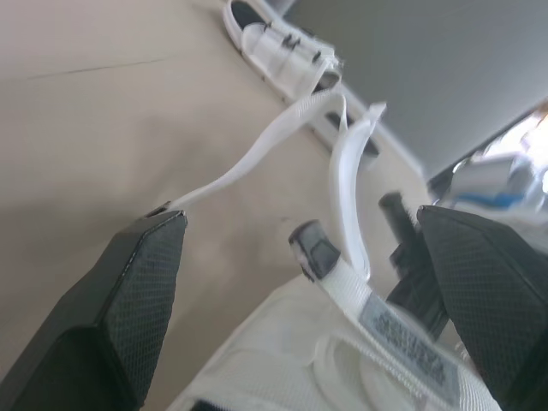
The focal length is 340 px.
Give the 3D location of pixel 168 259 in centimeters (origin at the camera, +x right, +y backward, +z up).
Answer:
(-2.8, -8.7, -1.4)

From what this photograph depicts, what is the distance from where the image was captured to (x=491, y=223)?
0.079 metres

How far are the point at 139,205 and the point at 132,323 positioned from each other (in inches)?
4.93

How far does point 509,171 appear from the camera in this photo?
0.231m

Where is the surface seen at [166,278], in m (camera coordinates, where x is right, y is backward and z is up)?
(-0.028, -0.085, -0.019)

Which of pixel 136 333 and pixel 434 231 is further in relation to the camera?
pixel 434 231

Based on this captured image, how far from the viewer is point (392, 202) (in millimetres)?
209

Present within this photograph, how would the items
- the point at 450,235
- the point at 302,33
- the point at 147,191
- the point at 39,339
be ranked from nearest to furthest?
the point at 39,339 < the point at 450,235 < the point at 147,191 < the point at 302,33

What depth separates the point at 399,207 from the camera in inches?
8.23

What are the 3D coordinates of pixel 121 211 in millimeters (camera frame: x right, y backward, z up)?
(-79, -170, -4)

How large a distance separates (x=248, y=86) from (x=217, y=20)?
14.9cm

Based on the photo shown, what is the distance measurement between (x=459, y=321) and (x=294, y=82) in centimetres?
36.2

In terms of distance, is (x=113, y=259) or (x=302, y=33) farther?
(x=302, y=33)

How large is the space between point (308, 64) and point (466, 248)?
35.4 centimetres

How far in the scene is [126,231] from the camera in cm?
7.9

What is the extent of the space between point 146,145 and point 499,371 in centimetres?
20.2

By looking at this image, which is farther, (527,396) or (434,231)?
(434,231)

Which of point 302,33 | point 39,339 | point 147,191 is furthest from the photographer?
point 302,33

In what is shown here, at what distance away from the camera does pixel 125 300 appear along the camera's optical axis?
62mm

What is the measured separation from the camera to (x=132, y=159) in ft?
0.640

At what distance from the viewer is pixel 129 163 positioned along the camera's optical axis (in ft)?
0.629

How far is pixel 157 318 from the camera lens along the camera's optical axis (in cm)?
7.7
